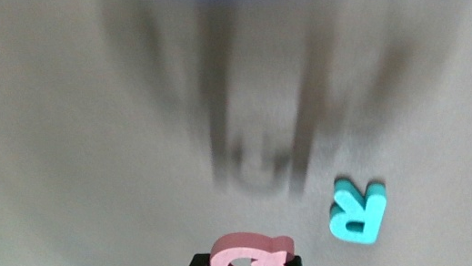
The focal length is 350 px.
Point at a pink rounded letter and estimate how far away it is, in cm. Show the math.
Pixel: (267, 252)
Edges: (210, 262), (285, 262)
Size in pixels = 285 - 210 = 75 px
Actual size ~ 3.1 cm
Depth = focal length * actual size / size in pixels = 350 * 3.1 / 75 = 14.5 cm
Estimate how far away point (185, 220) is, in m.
0.212
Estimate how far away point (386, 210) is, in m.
0.184
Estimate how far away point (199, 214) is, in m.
0.207
